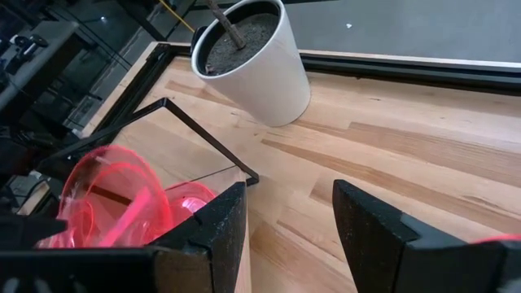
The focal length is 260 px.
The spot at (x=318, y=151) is 0 mm above the work surface.
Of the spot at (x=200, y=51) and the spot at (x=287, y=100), the spot at (x=200, y=51) is higher.
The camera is 297 mm above the work surface.
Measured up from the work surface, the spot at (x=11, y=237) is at 178 mm.
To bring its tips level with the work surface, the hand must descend 201 mm.
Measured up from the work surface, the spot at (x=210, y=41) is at 126 mm.
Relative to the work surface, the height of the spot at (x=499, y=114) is 0 mm.
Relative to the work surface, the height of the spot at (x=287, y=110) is 29 mm.
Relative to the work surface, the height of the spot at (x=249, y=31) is 120 mm.
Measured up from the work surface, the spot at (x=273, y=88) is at 83 mm.
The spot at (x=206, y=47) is 127 mm above the work surface.
